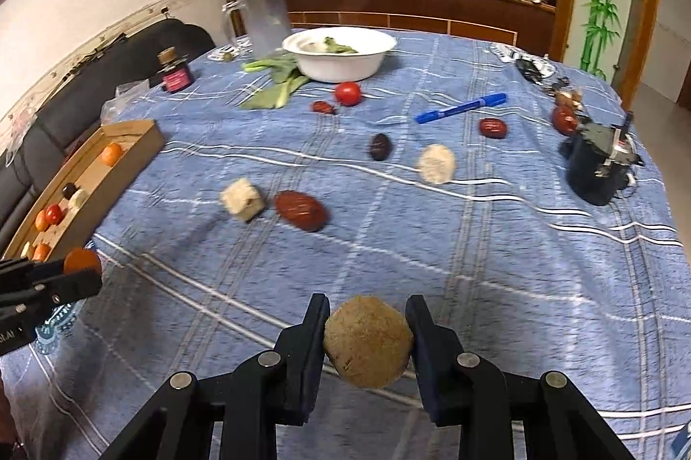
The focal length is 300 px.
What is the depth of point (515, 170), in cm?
24.3
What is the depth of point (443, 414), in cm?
6.4
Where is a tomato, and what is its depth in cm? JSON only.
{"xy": [346, 93], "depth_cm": 31.1}
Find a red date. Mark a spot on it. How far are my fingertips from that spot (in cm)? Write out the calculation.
Where the fingertips would meet: pixel (366, 306), depth ~ 12.9 cm
Red date: pixel (302, 211), depth ~ 20.4 cm
Forward = object depth - fingertip depth = 20.4 - 12.9 = 7.5 cm
Right of the fingertips ~ -4.4 cm
Down from the fingertips ~ -4.6 cm
Straight-line distance = sqrt(forward**2 + right**2 + down**2) = sqrt(7.5**2 + (-4.4)**2 + (-4.6)**2) = 9.8 cm
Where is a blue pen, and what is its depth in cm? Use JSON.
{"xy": [459, 109], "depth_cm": 30.5}
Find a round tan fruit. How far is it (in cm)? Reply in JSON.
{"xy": [368, 342], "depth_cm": 9.0}
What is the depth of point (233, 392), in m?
0.062
